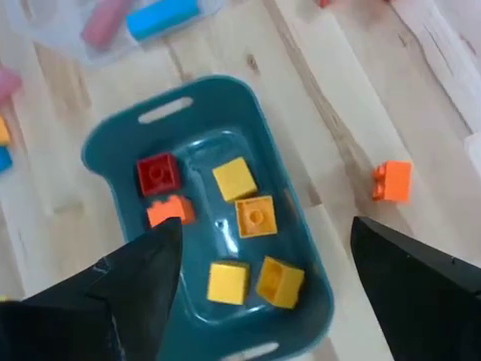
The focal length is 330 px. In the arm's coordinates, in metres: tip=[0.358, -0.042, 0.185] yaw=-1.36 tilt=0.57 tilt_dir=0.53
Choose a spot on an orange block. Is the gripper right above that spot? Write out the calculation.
Orange block: at (393, 173)
Spot straight below the gripper: (296, 235)
Offset right in the picture ~ 0.078 m
Offset up in the picture ~ 0.049 m
Picture right, in the arm's axes = (cos(yaw), sin(yaw)) = (cos(-1.36), sin(-1.36)) = (0.209, -0.978)
Picture up, in the arm's axes = (-sin(yaw), cos(yaw)) = (0.978, 0.209)
Move = offset right * picture right + offset up * picture up = 0.078 * (0.209, -0.978) + 0.049 * (0.978, 0.209) = (0.064, -0.066) m
Target = tip + move = (0.358, -0.042) + (0.064, -0.066) = (0.422, -0.108) m
Length of the move = sqrt(0.064**2 + (-0.066)**2) = 0.092 m
Lined up (within 0.02 m)? 0.092 >= 0.02, so no
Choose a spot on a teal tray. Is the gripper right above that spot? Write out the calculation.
Teal tray: at (215, 130)
Spot straight below the gripper: (296, 235)
Offset right in the picture ~ -0.075 m
Offset up in the picture ~ 0.100 m
Picture right, in the arm's axes = (cos(yaw), sin(yaw)) = (cos(-1.36), sin(-1.36)) = (0.209, -0.978)
Picture up, in the arm's axes = (-sin(yaw), cos(yaw)) = (0.978, 0.209)
Move = offset right * picture right + offset up * picture up = -0.075 * (0.209, -0.978) + 0.100 * (0.978, 0.209) = (0.082, 0.094) m
Target = tip + move = (0.358, -0.042) + (0.082, 0.094) = (0.440, 0.052) m
Length of the move = sqrt(0.082**2 + 0.094**2) = 0.125 m
Lined up (within 0.02 m)? 0.125 >= 0.02, so no
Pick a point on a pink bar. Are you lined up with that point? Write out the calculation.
Pink bar: at (3, 81)
Spot straight below the gripper: (296, 235)
Offset right in the picture ~ -0.312 m
Offset up in the picture ~ 0.166 m
Picture right, in the arm's axes = (cos(yaw), sin(yaw)) = (cos(-1.36), sin(-1.36)) = (0.209, -0.978)
Picture up, in the arm's axes = (-sin(yaw), cos(yaw)) = (0.978, 0.209)
Move = offset right * picture right + offset up * picture up = -0.312 * (0.209, -0.978) + 0.166 * (0.978, 0.209) = (0.097, 0.340) m
Target = tip + move = (0.358, -0.042) + (0.097, 0.340) = (0.455, 0.298) m
Length of the move = sqrt(0.097**2 + 0.340**2) = 0.354 m
Lined up (within 0.02 m)? 0.354 >= 0.02, so no
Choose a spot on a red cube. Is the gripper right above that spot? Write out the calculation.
Red cube: at (159, 179)
Spot straight below the gripper: (296, 235)
Offset right in the picture ~ -0.122 m
Offset up in the picture ~ 0.051 m
Picture right, in the arm's axes = (cos(yaw), sin(yaw)) = (cos(-1.36), sin(-1.36)) = (0.209, -0.978)
Picture up, in the arm's axes = (-sin(yaw), cos(yaw)) = (0.978, 0.209)
Move = offset right * picture right + offset up * picture up = -0.122 * (0.209, -0.978) + 0.051 * (0.978, 0.209) = (0.024, 0.130) m
Target = tip + move = (0.358, -0.042) + (0.024, 0.130) = (0.382, 0.088) m
Length of the move = sqrt(0.024**2 + 0.130**2) = 0.132 m
Lined up (within 0.02 m)? 0.132 >= 0.02, so no
